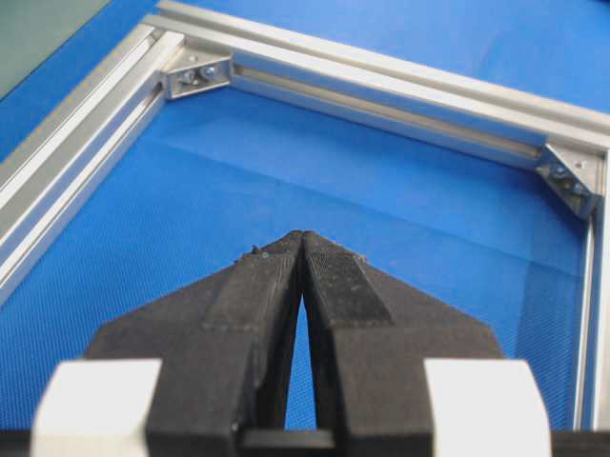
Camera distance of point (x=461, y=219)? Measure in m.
0.302 m
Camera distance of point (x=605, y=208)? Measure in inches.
11.2 in
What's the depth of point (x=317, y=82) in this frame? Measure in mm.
335 mm
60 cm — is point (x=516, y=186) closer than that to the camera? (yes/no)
yes
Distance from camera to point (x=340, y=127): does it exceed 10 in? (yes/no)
yes
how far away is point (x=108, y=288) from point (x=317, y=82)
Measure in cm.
15.9 cm
